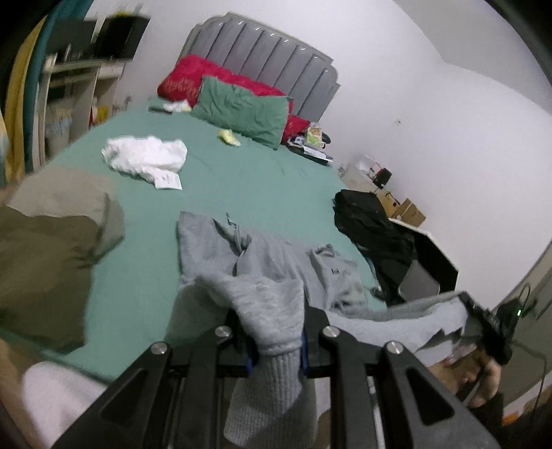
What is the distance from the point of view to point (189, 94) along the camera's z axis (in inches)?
42.97

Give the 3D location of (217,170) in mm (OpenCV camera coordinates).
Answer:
(-205, -234, 728)

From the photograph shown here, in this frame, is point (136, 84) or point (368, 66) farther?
point (368, 66)

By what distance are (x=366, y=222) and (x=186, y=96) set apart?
1.327m

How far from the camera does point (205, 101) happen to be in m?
1.090

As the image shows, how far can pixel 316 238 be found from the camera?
2.333 feet

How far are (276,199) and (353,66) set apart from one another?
186.2cm

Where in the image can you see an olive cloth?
(52, 252)

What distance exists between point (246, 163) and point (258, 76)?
120.8cm

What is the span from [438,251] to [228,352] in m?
1.472

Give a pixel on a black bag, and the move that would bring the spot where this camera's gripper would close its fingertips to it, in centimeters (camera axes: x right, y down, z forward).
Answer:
(369, 221), offset (41.6, -9.5, 72.5)

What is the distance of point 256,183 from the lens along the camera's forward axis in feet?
2.597

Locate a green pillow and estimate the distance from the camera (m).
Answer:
(241, 110), 1.111 m

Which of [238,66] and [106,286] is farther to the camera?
[238,66]

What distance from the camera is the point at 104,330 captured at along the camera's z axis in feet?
0.751

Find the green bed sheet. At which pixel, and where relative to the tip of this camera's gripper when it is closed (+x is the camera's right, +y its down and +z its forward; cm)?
[241, 180], offset (-12.1, -23.7, 62.6)

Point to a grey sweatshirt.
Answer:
[263,262]

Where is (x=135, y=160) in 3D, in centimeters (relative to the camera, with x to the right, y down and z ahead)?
(-38.8, -20.9, 47.4)

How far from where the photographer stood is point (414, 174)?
210.1cm

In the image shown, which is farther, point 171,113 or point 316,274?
point 171,113

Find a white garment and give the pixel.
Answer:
[145, 155]

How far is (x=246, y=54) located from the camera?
4.224 feet

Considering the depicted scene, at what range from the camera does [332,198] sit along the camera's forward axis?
1.083 meters
